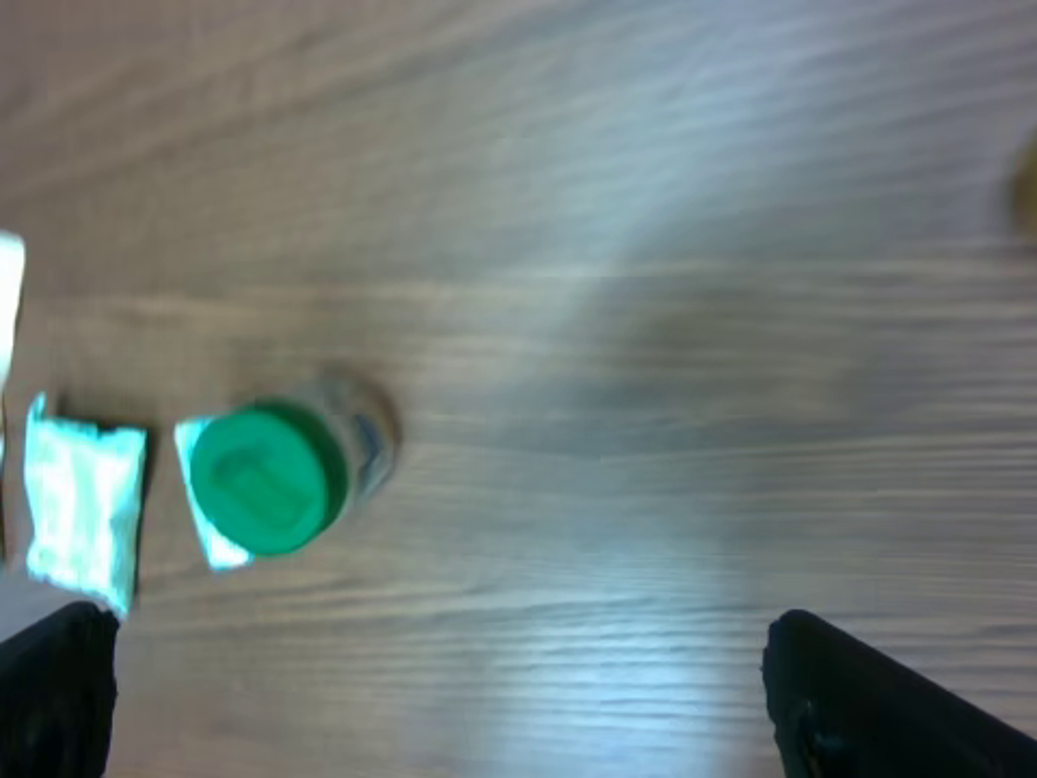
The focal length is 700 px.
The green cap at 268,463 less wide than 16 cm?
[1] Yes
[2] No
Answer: 1
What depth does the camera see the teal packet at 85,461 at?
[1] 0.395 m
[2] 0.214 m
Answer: 1
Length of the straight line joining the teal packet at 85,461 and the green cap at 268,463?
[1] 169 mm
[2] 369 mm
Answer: 1
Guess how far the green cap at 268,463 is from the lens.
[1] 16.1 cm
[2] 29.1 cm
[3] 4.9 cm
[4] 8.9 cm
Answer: 2
